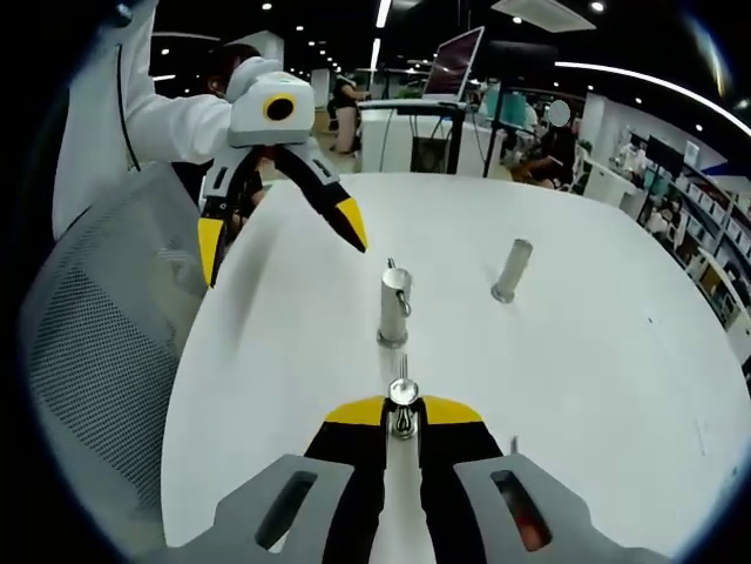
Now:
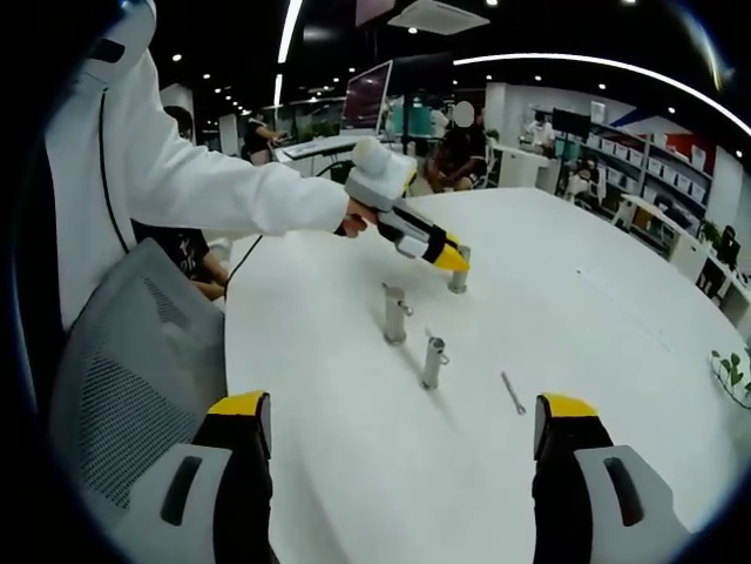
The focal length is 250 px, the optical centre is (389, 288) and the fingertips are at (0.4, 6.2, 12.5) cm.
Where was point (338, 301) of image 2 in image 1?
[347, 271]
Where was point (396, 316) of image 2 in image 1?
[392, 310]
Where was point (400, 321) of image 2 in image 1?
[398, 318]
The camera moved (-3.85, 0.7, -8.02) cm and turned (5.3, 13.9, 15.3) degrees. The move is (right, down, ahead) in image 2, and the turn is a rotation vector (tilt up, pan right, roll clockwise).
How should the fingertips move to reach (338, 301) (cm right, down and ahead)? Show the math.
In image 1: (347, 271)
Lens distortion: small
Corrected for the turn = (347, 271) rotated by (-5.3, -13.9, -15.3) degrees = (281, 315)
Disparity in x = 281 − 338 = -57 px
Pixels from centre = 281 − 389 = -108 px
Depth = (focal length × move right − pixels from centre × move ahead) ÷ disparity = (250 × (-3.85) − (-108) × (-8.02)) ÷ (-57) = (-962.5 − 866.16) ÷ (-57) = -1828.66 ÷ (-57) = 32.1 cm
Right of the camera ≈ -6.7 cm
Down from the camera ≈ 1.7 cm
From the fingertips = (right, down, depth) − fingertips = (-6.7, 1.7, 32.1) − (0.4, 6.2, 12.5) = (-7.1, -4.5, 19.6) cm
Is that point where the fingertips would close? no
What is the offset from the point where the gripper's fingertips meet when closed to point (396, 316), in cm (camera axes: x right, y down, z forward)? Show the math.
In image 1: (392, 310)
Lens distortion: small
Corrected for the turn = (392, 310) rotated by (-5.3, -13.9, -15.3) degrees = (340, 341)
Disparity in x = 340 − 396 = -56 px
Pixels from centre = 340 − 389 = -49 px
Depth = (focal length × move right − pixels from centre × move ahead) ÷ disparity = (250 × (-3.85) − (-49) × (-8.02)) ÷ (-56) = (-962.5 − 392.98) ÷ (-56) = -1355.48 ÷ (-56) = 24.2 cm
Right of the camera = (x − centre x) × depth ÷ focal length = (396 − 389) × 24.2 ÷ 250 = 0.7 cm
Down from the camera = (y − centre y) × depth ÷ focal length = (316 − 288) × 24.2 ÷ 250 = 2.7 cm
From the fingertips = (right, down, depth) − fingertips = (0.7, 2.7, 24.2) − (0.4, 6.2, 12.5) = (0.3, -3.5, 11.7) cm
Is that point where the fingertips would close? no
